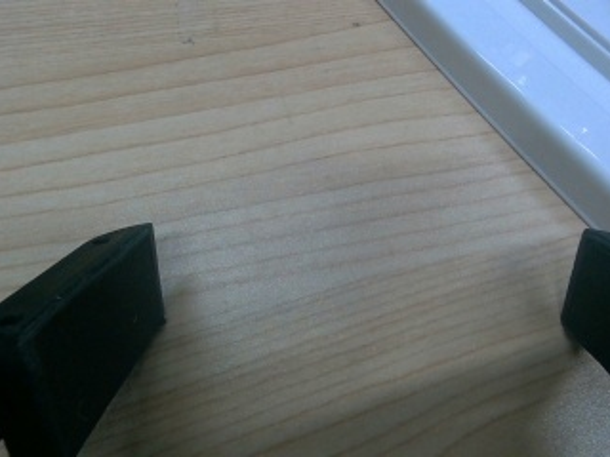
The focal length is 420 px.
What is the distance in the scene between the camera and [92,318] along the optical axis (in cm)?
6.9

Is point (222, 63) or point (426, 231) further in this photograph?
point (222, 63)

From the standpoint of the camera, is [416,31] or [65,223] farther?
[416,31]

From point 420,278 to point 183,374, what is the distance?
0.194 feet

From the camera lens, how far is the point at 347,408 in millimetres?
89

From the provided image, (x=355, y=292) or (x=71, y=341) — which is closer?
(x=71, y=341)

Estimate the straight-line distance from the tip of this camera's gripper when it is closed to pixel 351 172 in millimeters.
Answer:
23

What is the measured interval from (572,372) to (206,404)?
82 millimetres

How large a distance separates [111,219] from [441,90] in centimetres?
10.1

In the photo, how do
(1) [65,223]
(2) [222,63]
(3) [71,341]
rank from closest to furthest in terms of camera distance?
1. (3) [71,341]
2. (1) [65,223]
3. (2) [222,63]

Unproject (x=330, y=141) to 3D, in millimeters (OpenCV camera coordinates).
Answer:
(7, -25, 118)

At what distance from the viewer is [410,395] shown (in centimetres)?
8.9

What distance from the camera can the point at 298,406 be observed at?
0.089 m

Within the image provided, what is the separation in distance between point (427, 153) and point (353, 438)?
0.076 metres

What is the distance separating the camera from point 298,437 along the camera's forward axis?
0.087 meters

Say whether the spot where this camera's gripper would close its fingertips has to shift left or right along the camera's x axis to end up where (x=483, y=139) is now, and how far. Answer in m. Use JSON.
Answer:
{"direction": "right", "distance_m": 0.036}

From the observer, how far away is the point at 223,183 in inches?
4.45

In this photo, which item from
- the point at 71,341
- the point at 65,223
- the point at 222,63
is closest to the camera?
the point at 71,341

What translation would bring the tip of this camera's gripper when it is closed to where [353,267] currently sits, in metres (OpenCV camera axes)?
(-0.003, 0.002, -0.011)

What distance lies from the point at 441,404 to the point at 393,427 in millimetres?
12

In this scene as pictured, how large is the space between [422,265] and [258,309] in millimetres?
41

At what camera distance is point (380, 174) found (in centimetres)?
11.3

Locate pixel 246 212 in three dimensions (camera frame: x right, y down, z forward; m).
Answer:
(-0.015, -0.004, 0.109)

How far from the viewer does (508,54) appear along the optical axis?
128 mm

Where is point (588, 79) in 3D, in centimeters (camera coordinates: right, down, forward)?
(8.8, -4.6, 12.3)

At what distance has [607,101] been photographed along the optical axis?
119 mm

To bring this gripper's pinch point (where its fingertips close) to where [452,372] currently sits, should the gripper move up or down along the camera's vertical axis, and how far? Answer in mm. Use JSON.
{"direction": "down", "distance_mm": 25}
